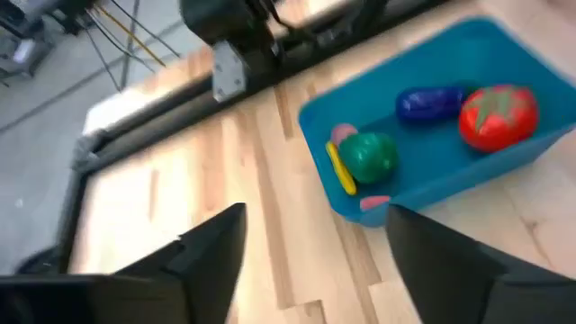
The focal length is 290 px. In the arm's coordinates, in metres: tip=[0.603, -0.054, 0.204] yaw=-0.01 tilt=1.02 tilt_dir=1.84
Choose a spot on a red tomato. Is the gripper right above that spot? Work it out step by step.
Red tomato: pixel (498, 114)
Going straight down, the gripper lands at: (393, 302)
Error right in the picture ≈ 0.117 m
Error up in the picture ≈ 0.121 m
Picture right, in the arm's axes = (cos(yaw), sin(yaw)) = (cos(-0.01), sin(-0.01)) = (1.000, -0.010)
Picture up, in the arm's axes = (-sin(yaw), cos(yaw)) = (0.010, 1.000)
Move = error right * picture right + error up * picture up = 0.117 * (1.000, -0.010) + 0.121 * (0.010, 1.000) = (0.118, 0.120) m
New position = tip + move = (0.603, -0.054) + (0.118, 0.120) = (0.721, 0.066) m
Distance to move = sqrt(0.118^2 + 0.120^2) = 0.168 m
Lined up (within 0.02 m)? 0.168 >= 0.02, so no
